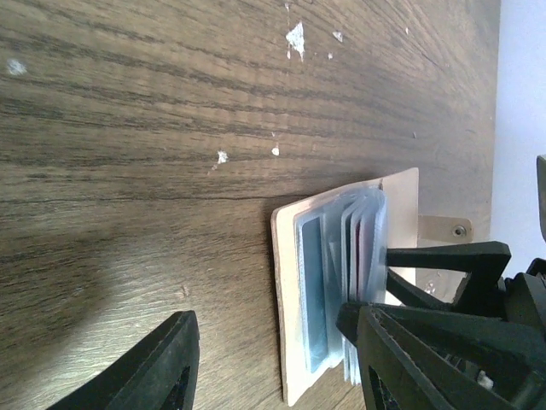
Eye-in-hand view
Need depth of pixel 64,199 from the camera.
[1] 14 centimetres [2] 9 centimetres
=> [2]
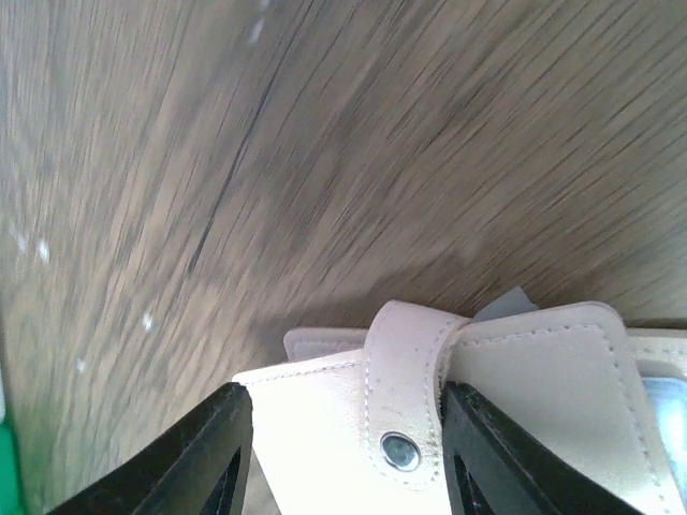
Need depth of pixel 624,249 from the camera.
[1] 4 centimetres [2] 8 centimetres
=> [2]
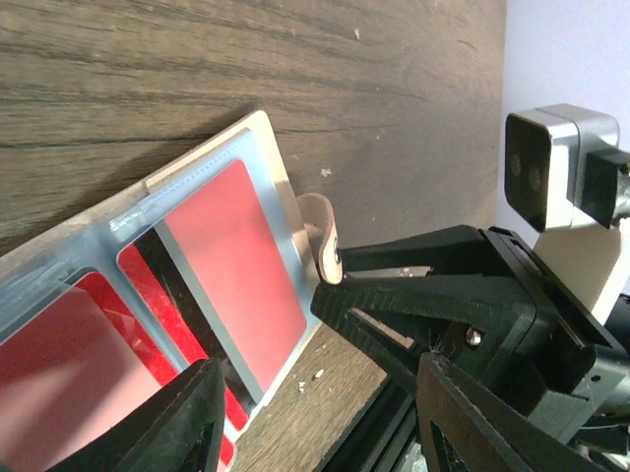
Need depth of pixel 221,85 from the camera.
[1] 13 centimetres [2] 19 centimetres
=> [1]
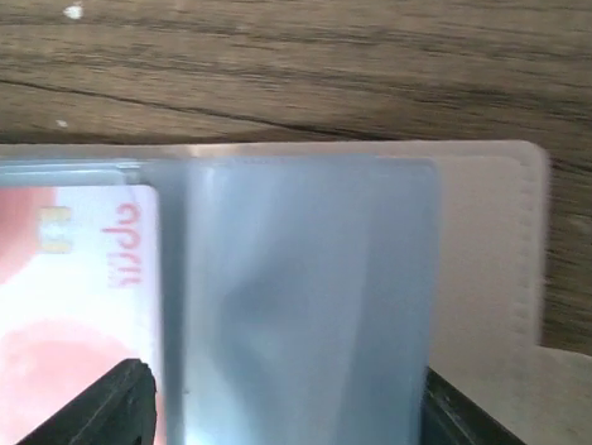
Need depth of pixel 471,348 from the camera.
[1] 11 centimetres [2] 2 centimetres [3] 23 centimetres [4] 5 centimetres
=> [1]
